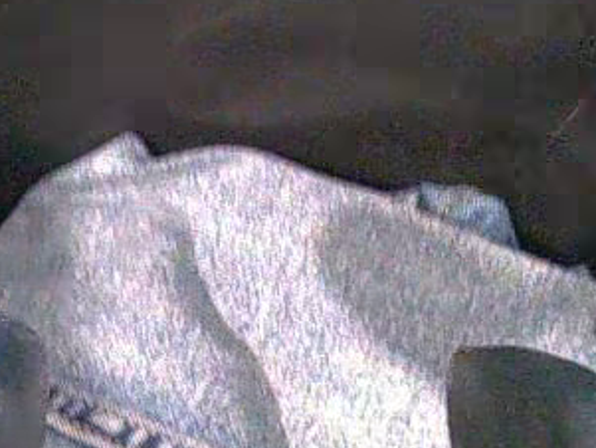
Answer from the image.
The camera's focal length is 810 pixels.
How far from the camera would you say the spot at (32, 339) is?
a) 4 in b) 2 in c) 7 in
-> a
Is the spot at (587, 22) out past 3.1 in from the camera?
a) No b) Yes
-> b
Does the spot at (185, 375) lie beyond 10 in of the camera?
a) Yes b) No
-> b
